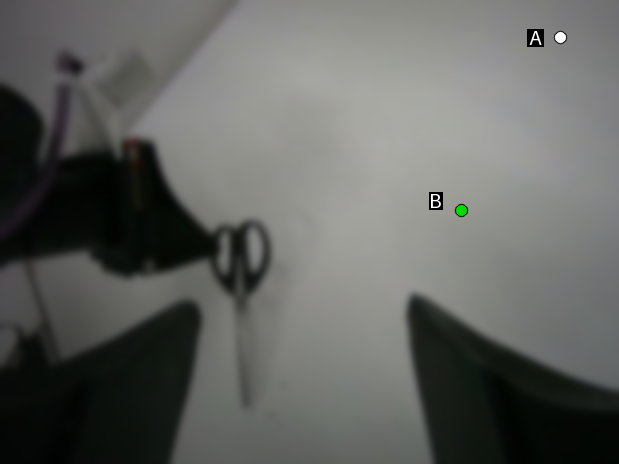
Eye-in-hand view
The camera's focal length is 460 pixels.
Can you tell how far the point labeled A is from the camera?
About 15.7 in
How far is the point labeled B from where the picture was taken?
About 14.7 in
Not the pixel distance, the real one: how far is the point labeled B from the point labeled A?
About 7.2 in
